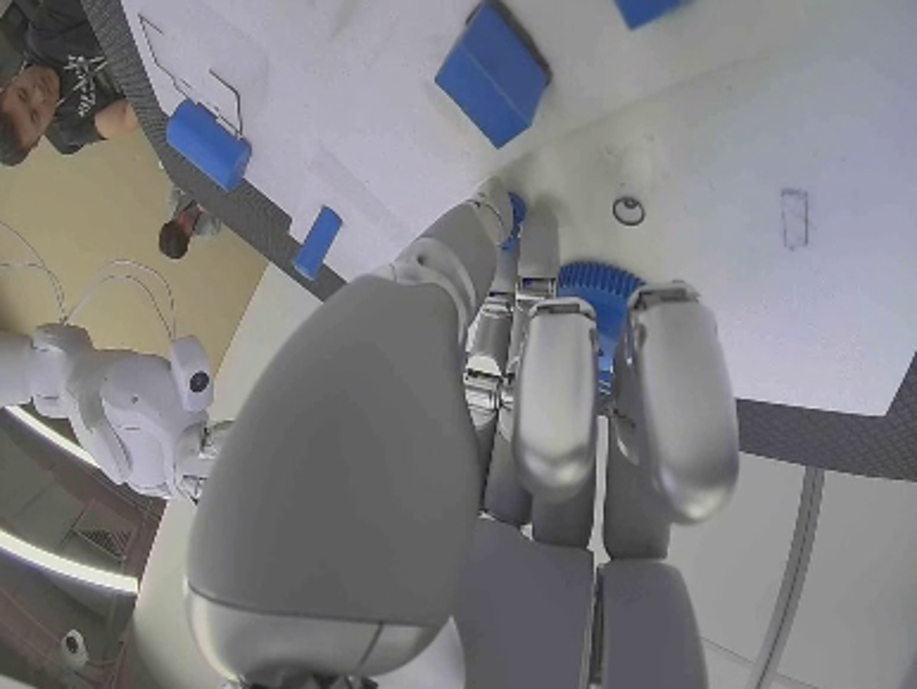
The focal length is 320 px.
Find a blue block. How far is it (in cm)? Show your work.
Pixel: (495, 74)
Edges: (461, 35), (533, 114)
Span in the image = √((533 − 461)² + (114 − 35)²) = 107 px
Real span ≈ 2.1 cm
Depth = focal length × real span ÷ span in the image = 320 × 2.1 ÷ 107 = 6.3 cm
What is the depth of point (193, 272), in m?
1.976
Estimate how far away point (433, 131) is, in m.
0.108
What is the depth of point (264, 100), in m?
0.143
